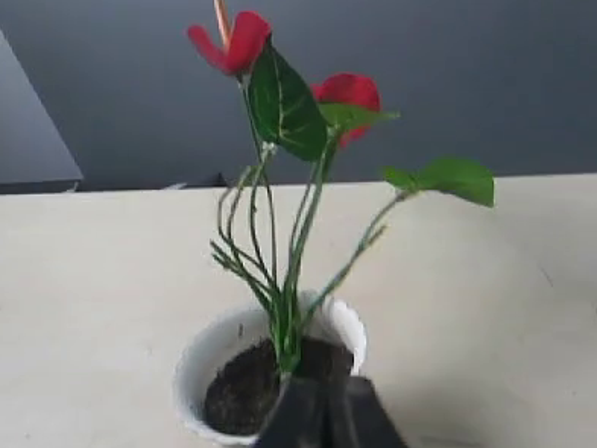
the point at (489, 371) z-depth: 51.7 centimeters
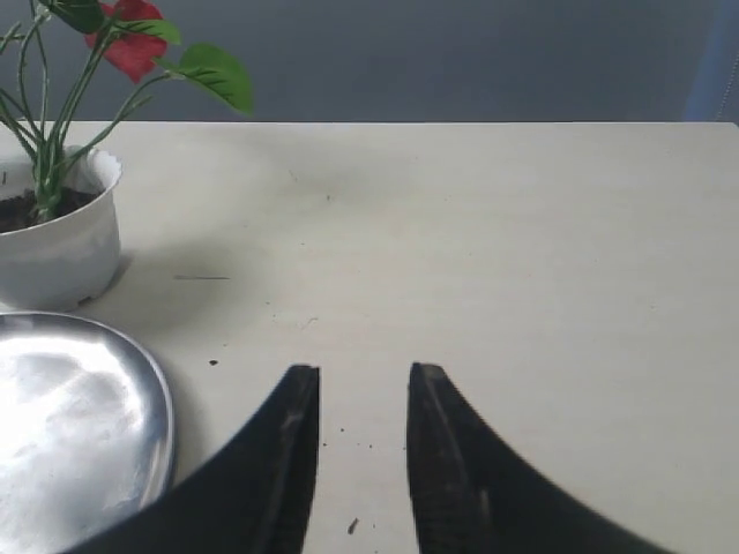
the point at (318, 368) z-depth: 36.3 centimeters
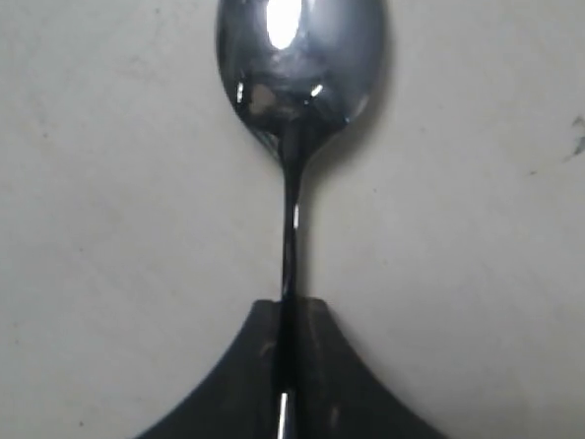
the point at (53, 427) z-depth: 13.7 centimeters
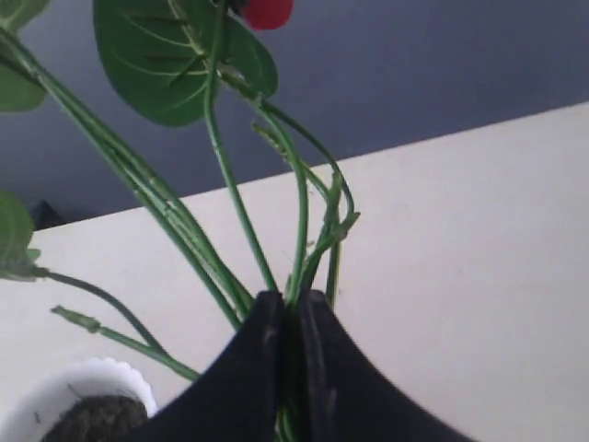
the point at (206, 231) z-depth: 53.3 centimeters
